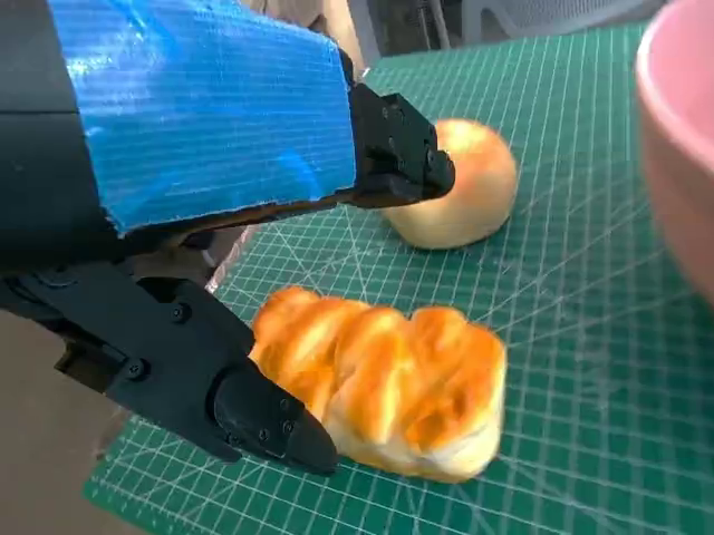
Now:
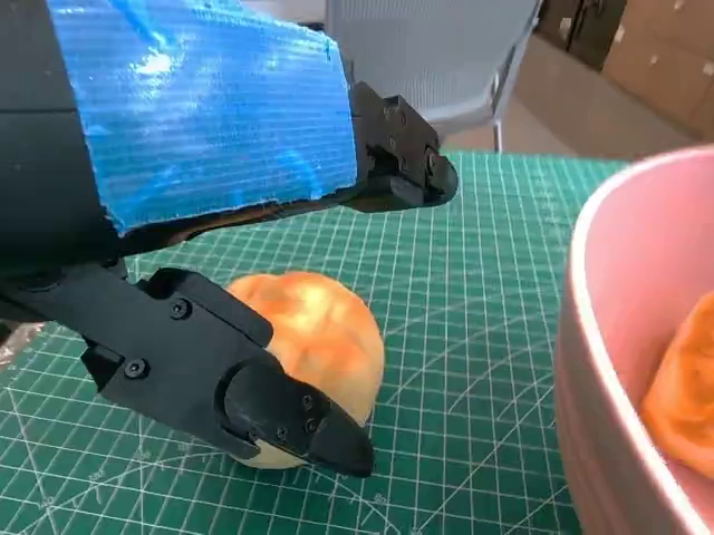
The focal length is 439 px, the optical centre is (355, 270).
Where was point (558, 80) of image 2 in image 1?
out of view
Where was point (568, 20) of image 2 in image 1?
out of view
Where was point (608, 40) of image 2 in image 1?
out of view
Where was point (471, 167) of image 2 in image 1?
[602, 40]
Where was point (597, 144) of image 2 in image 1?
out of view
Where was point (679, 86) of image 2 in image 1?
out of view
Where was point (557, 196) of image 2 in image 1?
hidden
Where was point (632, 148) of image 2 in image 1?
out of view
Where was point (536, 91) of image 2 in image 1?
out of view
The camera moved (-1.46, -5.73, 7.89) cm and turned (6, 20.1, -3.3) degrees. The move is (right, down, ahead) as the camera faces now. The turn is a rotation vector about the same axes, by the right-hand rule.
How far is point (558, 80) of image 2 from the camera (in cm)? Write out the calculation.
Same point in image 1: out of view, so can't triangulate
Estimated depth ≈ 239.0 cm
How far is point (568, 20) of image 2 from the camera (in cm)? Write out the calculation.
Same point in image 1: out of view, so can't triangulate
Estimated depth ≈ 258.2 cm
